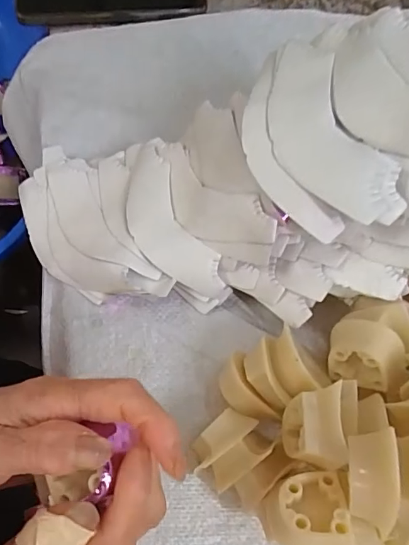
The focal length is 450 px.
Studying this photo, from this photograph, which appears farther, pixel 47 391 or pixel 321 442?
pixel 321 442

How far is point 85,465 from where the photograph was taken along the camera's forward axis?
0.532 feet

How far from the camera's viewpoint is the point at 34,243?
0.313 meters

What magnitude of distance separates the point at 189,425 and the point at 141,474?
0.112 meters

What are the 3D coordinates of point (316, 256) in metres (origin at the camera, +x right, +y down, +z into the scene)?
(0.060, -0.006, 0.289)

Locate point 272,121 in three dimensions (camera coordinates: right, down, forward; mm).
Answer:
(32, -80, 271)

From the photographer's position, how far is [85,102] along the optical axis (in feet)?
1.157

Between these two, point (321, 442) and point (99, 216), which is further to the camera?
point (99, 216)

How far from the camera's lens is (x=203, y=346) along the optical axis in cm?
30.2

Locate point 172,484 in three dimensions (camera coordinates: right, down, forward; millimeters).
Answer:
(-23, 131, 263)

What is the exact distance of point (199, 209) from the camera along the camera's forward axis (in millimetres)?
299

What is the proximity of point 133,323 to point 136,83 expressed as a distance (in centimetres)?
19.9

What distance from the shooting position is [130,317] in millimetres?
300

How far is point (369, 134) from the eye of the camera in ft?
0.889

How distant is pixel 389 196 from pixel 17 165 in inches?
13.23

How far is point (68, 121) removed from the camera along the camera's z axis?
343mm

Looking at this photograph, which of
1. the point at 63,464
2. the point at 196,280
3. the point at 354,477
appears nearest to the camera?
the point at 63,464

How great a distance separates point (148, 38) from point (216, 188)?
18.0 centimetres

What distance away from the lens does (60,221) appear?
0.312m

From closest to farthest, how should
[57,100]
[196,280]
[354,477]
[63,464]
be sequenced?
1. [63,464]
2. [354,477]
3. [196,280]
4. [57,100]

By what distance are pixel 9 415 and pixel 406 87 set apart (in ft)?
0.826

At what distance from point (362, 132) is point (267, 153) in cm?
4.9
